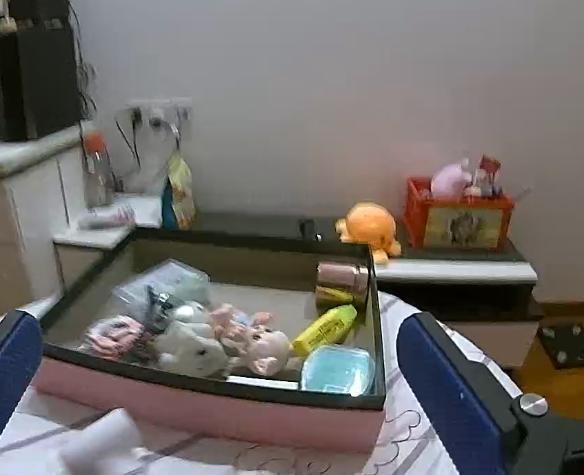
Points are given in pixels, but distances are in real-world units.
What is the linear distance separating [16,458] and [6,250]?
1007 millimetres

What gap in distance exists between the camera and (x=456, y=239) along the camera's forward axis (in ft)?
4.071

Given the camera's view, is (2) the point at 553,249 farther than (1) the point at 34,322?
Yes

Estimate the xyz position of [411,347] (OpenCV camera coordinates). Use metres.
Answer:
(0.033, 0.029, 0.109)

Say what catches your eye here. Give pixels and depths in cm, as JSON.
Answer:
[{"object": "low black shelf", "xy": [431, 267], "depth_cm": 115.3}, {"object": "copper tin", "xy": [340, 280], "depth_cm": 42.8}, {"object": "teal case", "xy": [336, 369], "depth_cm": 30.7}, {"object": "white bottle", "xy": [107, 453], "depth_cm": 21.9}, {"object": "yellow highlighter", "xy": [325, 330], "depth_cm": 36.5}]

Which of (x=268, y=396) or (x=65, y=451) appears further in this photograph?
(x=268, y=396)

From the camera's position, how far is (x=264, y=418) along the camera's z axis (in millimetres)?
272

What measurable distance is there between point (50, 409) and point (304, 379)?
0.203 m

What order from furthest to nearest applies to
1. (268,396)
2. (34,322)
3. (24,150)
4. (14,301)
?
1. (14,301)
2. (24,150)
3. (268,396)
4. (34,322)

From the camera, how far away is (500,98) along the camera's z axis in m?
1.257

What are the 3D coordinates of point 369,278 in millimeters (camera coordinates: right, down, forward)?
(80, 42, 428)

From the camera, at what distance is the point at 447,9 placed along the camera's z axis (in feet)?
3.792

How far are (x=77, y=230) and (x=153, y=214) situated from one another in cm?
25.6

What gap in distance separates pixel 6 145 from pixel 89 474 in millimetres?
1206

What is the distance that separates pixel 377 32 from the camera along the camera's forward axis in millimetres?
1207

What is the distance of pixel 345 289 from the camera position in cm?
42.8

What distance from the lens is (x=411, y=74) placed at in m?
1.253

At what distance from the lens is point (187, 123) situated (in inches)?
53.93
